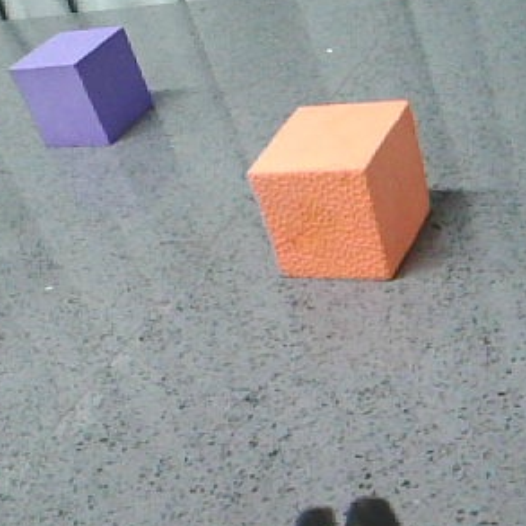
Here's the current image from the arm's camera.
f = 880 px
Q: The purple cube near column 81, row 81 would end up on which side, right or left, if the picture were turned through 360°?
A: Left.
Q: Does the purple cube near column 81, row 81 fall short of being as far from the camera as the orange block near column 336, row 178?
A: No.
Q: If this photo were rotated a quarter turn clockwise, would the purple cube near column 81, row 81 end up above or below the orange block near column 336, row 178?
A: Above.
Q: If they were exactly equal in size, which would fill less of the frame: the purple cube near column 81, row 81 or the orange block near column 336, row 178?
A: The purple cube.
